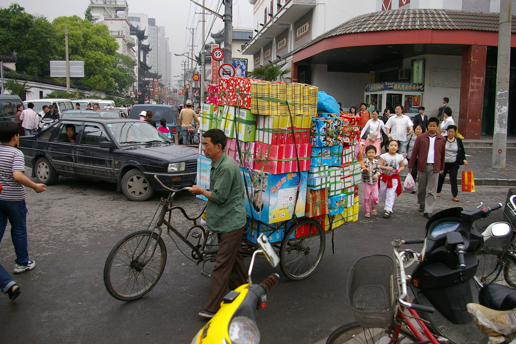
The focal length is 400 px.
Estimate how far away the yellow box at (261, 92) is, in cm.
392.4
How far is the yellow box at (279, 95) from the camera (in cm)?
398.4
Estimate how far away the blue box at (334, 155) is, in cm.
452.7
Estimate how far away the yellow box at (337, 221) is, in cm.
486.3
